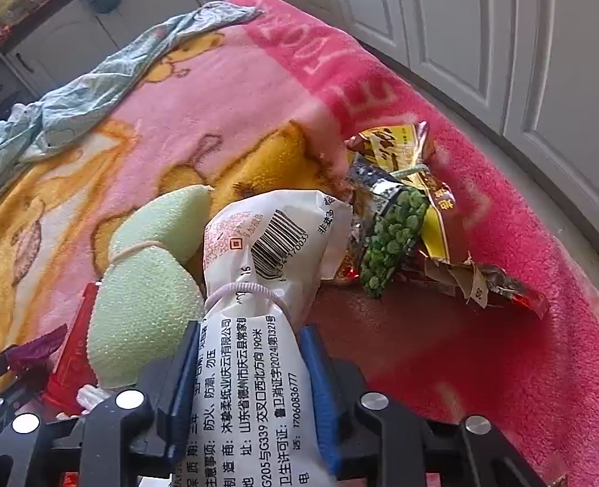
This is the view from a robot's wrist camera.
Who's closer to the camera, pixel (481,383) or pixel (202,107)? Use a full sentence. Between pixel (481,383) and pixel (202,107), the one closer to the camera is pixel (481,383).
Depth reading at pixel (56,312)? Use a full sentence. The distance from the camera to pixel (56,312) is 23.8 cm.
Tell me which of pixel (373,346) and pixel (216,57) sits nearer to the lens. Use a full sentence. Between pixel (216,57) and pixel (373,346), the nearer to the camera turns out to be pixel (373,346).
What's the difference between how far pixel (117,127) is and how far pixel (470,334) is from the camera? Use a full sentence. Relative to pixel (470,334), pixel (117,127) is further back by 20.4 cm.
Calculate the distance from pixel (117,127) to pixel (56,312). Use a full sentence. Measured point to point, pixel (117,127) and pixel (56,312) are 23.7 cm apart.
